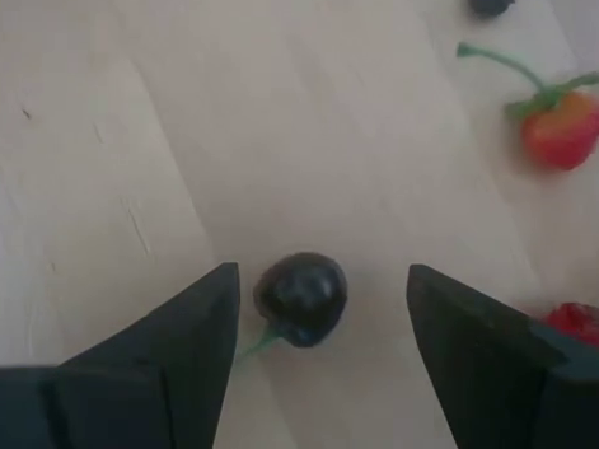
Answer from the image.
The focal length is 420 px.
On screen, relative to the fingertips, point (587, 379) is lower.
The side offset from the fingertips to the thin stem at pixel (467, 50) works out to 0.049 m to the right.
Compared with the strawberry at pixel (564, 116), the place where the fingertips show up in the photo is lower.
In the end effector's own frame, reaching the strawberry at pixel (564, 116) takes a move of 0.072 m to the right, 0.042 m up and 0.033 m forward.
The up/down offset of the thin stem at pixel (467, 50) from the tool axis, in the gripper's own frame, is 0.061 m up.
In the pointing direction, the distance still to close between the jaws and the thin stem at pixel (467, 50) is 0.056 m.
